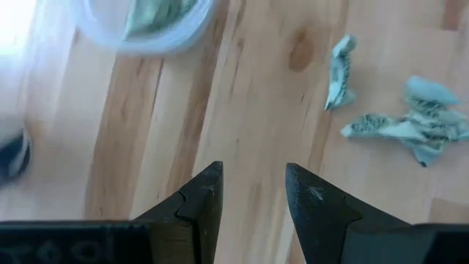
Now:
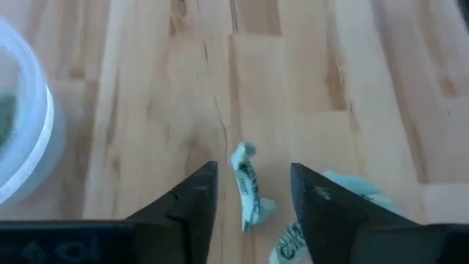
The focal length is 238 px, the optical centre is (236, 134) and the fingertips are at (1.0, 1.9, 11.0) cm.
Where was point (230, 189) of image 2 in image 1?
[322, 76]
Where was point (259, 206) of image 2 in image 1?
[344, 91]
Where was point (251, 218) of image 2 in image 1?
[335, 100]
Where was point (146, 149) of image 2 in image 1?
[263, 35]
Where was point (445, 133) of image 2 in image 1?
out of view
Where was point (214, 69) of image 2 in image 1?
out of view
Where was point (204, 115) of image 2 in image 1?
[316, 11]
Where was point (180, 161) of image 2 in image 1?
[287, 51]
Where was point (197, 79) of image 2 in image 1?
out of view
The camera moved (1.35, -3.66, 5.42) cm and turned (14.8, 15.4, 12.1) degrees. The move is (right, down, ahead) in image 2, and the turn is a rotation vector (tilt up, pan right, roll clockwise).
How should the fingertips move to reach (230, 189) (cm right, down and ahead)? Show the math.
Match in image 1: (322, 76)
Lens distortion: small
Without the rotation = (322, 76) rotated by (-14.8, -15.4, -12.1) degrees = (247, 131)
Parallax in y = 131 - 189 = -58 px
Pixels from centre = 131 - 134 = -3 px
Depth = (focal length * move down - pixels from centre * move ahead) / parallax = (238 * (-3.66) - (-3) * 5.42) / (-58) = (-871.08 - (-16.26)) / (-58) = -854.82 / (-58) = 14.7 cm
Right of the camera = (x - centre x) * depth / focal length = (230 - 236) * 14.7 / 238 = -0.4 cm
Down from the camera = (y - centre y) * depth / focal length = (189 - 134) * 14.7 / 238 = 3.4 cm
Offset = (right, down, depth) - fingertips = (-0.4, 3.4, 14.7) - (1.0, 1.9, 11.0) = (-1.4, 1.5, 3.7) cm
Between the fingers? no
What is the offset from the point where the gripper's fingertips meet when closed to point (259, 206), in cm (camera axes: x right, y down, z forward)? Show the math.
Match in image 1: (344, 91)
Lens distortion: small
Without the rotation = (344, 91) rotated by (-14.8, -15.4, -12.1) degrees = (269, 141)
Parallax in y = 141 - 206 = -65 px
Pixels from centre = 141 - 134 = 7 px
Depth = (focal length * move down - pixels from centre * move ahead) / parallax = (238 * (-3.66) - 7 * 5.42) / (-65) = (-871.08 - 37.94) / (-65) = -909.02 / (-65) = 14.0 cm
Right of the camera = (x - centre x) * depth / focal length = (259 - 236) * 14.0 / 238 = 1.4 cm
Down from the camera = (y - centre y) * depth / focal length = (206 - 134) * 14.0 / 238 = 4.2 cm
Offset = (right, down, depth) - fingertips = (1.4, 4.2, 14.0) - (1.0, 1.9, 11.0) = (0.4, 2.3, 3.0) cm
Between the fingers? no
